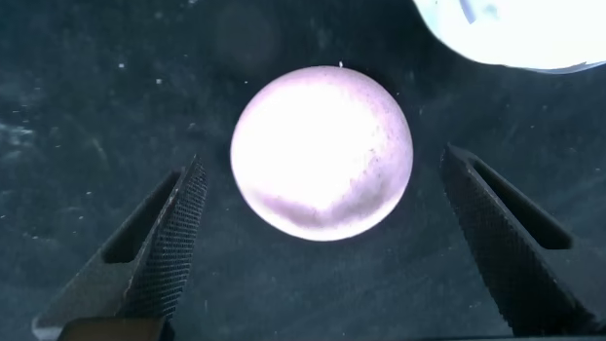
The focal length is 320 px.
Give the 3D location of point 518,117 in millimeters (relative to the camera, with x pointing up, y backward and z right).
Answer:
(26, -154, 105)

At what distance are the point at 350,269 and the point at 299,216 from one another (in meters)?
0.10

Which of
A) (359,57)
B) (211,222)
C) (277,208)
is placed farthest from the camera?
(211,222)

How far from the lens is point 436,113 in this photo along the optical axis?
0.15m

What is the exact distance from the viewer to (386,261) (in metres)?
0.19

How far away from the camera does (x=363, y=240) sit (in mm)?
180

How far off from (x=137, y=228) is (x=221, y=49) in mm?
73

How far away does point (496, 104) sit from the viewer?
0.15 m

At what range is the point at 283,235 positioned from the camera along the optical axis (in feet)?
0.56

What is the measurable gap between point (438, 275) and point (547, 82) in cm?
12.6

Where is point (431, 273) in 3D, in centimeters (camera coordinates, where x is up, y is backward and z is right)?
(-6.6, -20.3, 8.2)

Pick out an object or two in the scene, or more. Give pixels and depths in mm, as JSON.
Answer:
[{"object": "pale pink bun", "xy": [322, 151], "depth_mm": 98}]

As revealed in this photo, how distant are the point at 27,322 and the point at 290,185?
189 millimetres

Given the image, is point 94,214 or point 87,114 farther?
point 94,214

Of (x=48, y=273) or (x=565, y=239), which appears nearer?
(x=565, y=239)

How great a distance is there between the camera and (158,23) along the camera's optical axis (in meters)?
0.11

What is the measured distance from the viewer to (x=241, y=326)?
203 mm

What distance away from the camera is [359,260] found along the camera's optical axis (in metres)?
0.19
